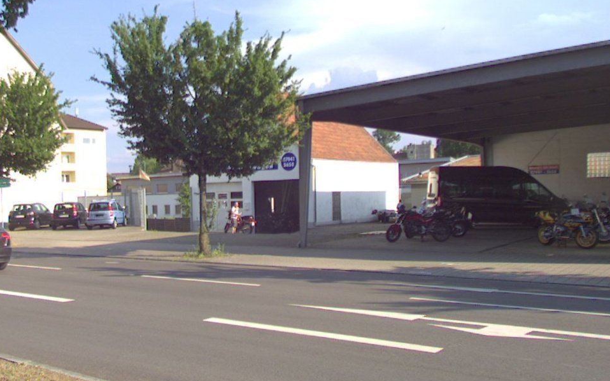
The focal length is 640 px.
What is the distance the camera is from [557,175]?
1441 inches

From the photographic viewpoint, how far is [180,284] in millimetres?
12521

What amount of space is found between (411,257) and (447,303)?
787 centimetres

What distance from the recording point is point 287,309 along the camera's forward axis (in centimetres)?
942

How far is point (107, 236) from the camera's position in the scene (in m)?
29.8

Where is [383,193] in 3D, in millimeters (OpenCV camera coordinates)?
(4541, 199, 40068)

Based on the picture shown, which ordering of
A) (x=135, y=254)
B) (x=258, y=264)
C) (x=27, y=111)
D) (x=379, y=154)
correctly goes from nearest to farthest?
(x=258, y=264) → (x=135, y=254) → (x=27, y=111) → (x=379, y=154)

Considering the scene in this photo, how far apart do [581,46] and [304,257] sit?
861cm

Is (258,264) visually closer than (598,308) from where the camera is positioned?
No

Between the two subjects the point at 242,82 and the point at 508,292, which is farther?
the point at 242,82

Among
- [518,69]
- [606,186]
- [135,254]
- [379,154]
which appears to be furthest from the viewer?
[379,154]

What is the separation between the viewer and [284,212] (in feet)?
123

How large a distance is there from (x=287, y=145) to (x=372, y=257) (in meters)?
3.93

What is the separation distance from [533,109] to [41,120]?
1910 centimetres

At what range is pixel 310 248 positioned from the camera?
21118mm

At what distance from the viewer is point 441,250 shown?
19846 millimetres

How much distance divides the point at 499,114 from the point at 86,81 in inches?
619

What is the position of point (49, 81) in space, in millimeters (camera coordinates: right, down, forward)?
(-10905, -4604, 25843)

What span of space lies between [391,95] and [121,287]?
10776 mm

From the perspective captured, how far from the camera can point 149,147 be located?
1905 centimetres

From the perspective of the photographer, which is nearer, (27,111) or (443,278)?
(443,278)

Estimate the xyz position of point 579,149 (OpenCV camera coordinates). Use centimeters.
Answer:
(1371, -204, 3601)

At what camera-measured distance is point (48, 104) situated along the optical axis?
2443 cm
